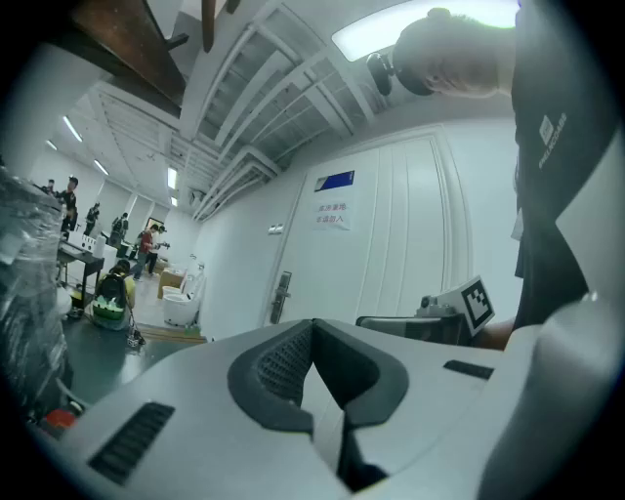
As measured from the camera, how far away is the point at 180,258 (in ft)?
12.74

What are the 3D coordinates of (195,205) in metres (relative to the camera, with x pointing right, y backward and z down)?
(-3.234, -3.452, -1.151)

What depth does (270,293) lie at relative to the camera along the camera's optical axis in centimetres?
98.0

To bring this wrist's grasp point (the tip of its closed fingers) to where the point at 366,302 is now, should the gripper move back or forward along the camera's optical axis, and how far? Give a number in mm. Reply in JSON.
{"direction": "forward", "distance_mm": 485}

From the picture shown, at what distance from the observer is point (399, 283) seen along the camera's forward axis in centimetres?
54.0

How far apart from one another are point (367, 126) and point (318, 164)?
56.2 cm

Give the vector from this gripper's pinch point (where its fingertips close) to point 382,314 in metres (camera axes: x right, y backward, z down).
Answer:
(0.284, -0.426, 0.228)

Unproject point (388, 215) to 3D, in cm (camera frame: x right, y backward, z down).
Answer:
(37.7, -66.3, -15.2)

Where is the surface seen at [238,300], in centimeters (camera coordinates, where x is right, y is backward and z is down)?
(-70.6, -131.4, 53.0)

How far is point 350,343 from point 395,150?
3.472ft

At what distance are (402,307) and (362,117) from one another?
1.48 meters

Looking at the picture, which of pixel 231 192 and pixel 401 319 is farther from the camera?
pixel 231 192

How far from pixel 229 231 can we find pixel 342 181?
2.00 metres

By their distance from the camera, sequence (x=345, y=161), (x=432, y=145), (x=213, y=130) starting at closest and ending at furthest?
(x=432, y=145) < (x=345, y=161) < (x=213, y=130)

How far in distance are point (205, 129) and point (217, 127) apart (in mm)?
156

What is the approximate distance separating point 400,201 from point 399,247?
238 mm

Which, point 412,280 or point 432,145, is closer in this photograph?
point 412,280

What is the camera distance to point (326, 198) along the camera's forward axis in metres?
0.93

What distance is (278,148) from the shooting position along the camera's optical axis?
1.59 metres

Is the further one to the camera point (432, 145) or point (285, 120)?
point (285, 120)

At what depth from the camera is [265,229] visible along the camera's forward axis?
1.42 meters

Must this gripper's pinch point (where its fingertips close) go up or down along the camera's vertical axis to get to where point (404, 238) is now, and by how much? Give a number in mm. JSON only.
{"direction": "up", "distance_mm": 87}

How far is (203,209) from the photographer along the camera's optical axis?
11.173ft

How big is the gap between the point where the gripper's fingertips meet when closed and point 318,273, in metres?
0.69

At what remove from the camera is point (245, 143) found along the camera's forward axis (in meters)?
1.60

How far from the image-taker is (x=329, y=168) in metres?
1.02

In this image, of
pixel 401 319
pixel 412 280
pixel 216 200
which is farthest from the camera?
pixel 216 200
